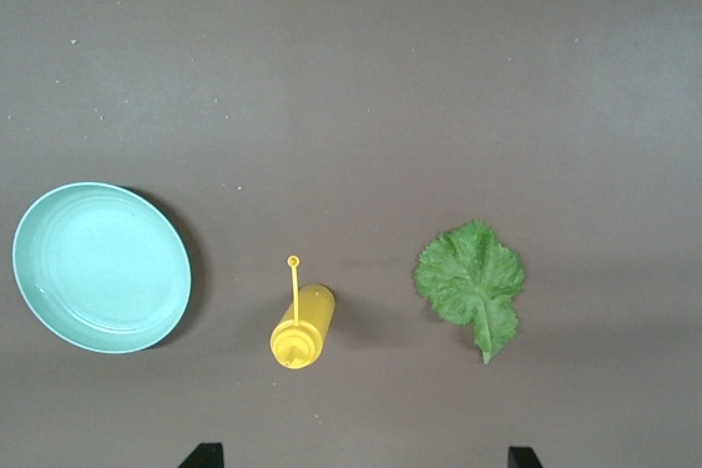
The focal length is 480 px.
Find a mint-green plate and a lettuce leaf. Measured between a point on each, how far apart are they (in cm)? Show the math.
Mint-green plate: pixel (101, 261), depth ≈ 55.9 cm
Lettuce leaf: pixel (469, 276), depth ≈ 56.0 cm
Offset in the image plane ≈ 42.9 cm
Depth offset = 56.0 - 55.9 = 0.1 cm
Total distance = √(offset in the image plane² + depth offset²) = √(42.9² + 0.1²) = 42.9 cm
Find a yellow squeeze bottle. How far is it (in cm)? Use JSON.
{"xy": [301, 332], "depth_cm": 43.3}
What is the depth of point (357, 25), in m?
0.51
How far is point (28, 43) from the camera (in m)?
0.51
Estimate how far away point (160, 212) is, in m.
0.53
